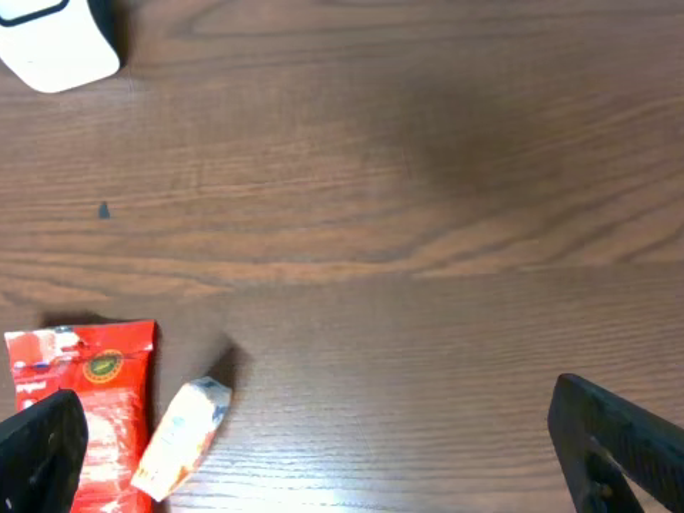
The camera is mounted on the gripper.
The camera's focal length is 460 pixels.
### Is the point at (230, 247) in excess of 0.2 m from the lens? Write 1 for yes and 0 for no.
1

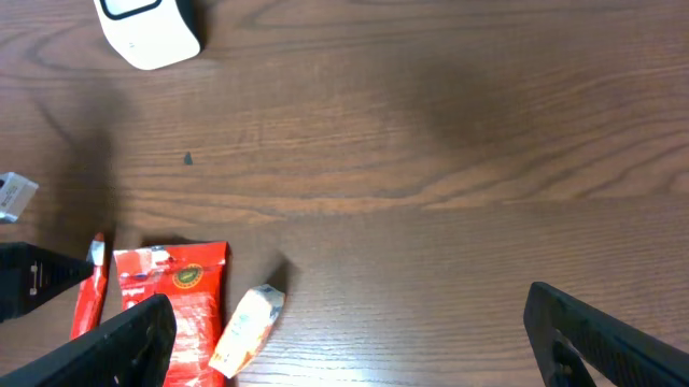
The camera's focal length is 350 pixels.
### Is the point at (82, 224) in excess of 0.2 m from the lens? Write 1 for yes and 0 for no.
1

